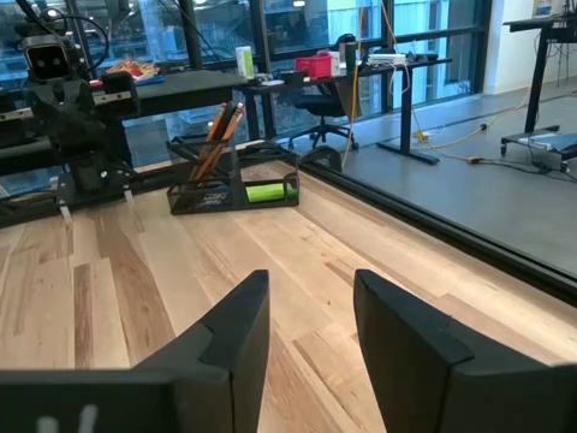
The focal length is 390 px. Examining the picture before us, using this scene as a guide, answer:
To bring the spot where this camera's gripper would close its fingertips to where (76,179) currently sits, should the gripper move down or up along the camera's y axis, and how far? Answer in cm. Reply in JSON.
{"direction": "up", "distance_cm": 8.2}

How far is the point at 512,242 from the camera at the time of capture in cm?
197.9

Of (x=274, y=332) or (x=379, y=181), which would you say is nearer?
(x=274, y=332)

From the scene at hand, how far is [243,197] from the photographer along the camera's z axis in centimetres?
60.2

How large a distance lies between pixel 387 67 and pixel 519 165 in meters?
1.224

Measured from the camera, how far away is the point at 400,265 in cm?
42.5

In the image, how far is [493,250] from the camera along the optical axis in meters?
0.408

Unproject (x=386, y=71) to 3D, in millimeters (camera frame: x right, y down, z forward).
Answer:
(679, -1006, 2709)

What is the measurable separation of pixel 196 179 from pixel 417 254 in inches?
14.29

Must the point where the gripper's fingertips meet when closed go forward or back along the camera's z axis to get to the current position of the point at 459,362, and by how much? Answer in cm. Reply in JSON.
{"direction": "back", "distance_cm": 5.1}

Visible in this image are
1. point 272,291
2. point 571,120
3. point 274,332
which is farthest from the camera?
point 571,120

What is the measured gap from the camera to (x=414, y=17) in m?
4.330

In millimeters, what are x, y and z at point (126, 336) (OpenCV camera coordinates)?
(-152, 112, 363)

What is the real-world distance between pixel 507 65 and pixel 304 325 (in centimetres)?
548.9

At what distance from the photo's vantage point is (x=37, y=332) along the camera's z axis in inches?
14.89

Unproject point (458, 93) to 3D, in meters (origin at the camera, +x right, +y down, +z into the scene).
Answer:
(2.108, -1.530, 4.845)

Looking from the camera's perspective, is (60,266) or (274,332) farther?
(60,266)

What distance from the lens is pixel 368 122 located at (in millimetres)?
4211

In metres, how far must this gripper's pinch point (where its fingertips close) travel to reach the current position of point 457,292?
0.312

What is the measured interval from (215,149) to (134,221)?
0.554 feet

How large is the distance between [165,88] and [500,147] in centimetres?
297.8

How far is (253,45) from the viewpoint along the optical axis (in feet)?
11.674

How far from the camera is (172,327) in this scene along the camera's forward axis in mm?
368

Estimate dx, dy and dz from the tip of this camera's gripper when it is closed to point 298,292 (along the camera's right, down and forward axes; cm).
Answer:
(0.2, 5.9, 29.1)

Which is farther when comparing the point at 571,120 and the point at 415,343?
the point at 571,120

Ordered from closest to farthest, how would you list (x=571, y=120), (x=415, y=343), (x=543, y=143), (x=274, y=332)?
(x=415, y=343) < (x=274, y=332) < (x=543, y=143) < (x=571, y=120)

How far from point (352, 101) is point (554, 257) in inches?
74.69
